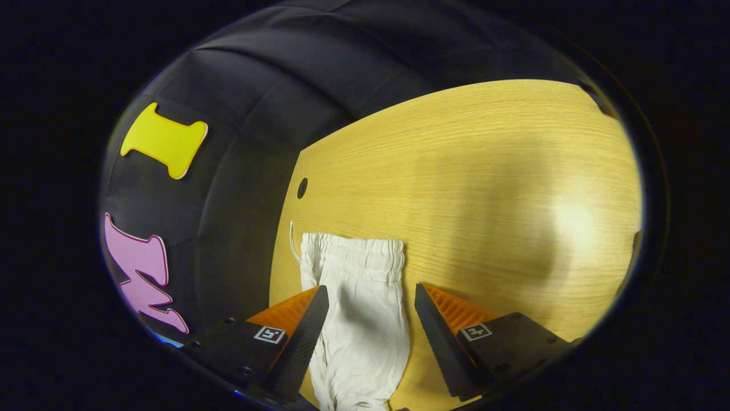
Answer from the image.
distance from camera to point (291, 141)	52.7 cm.
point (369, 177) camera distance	24.1 cm.
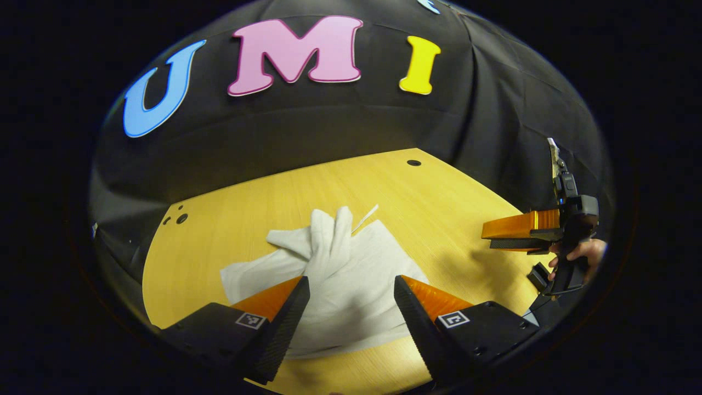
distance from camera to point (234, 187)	51.5 cm.
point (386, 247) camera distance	31.9 cm.
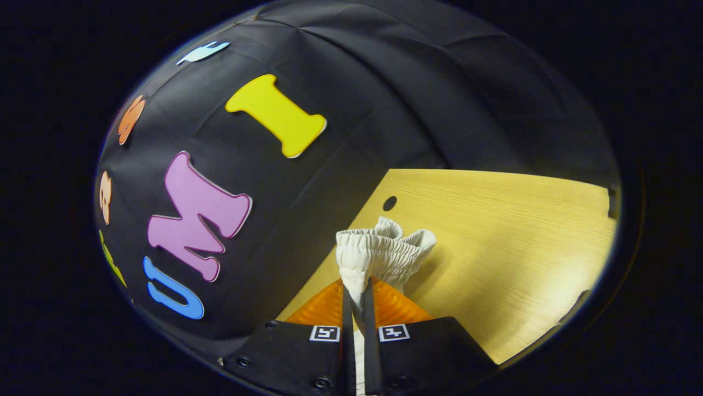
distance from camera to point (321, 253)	62.4 cm.
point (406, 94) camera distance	48.0 cm.
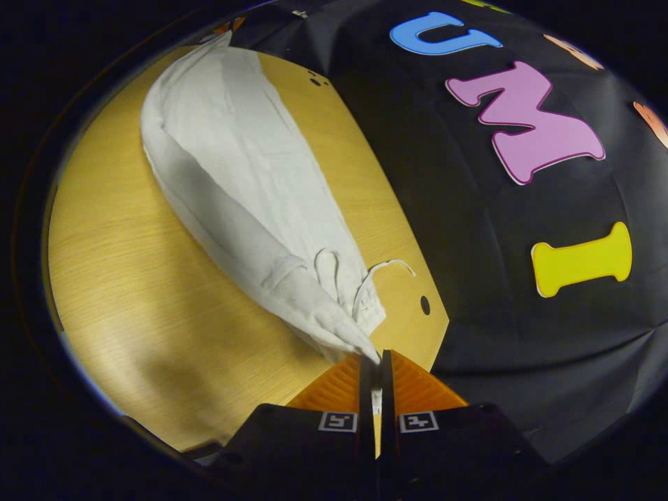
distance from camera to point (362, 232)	42.9 cm.
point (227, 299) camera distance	18.8 cm.
